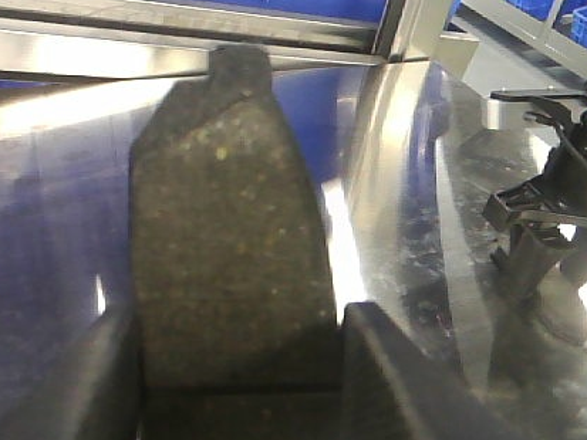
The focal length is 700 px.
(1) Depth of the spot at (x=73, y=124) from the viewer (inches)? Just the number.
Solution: 23.5
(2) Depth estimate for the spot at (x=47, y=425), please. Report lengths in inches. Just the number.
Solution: 3.1
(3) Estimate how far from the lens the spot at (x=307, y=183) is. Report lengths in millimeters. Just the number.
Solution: 111
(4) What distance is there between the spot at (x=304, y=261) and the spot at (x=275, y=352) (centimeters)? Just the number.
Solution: 1.6
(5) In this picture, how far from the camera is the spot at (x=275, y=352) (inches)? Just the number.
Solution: 4.5
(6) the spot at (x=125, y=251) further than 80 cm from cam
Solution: Nope.
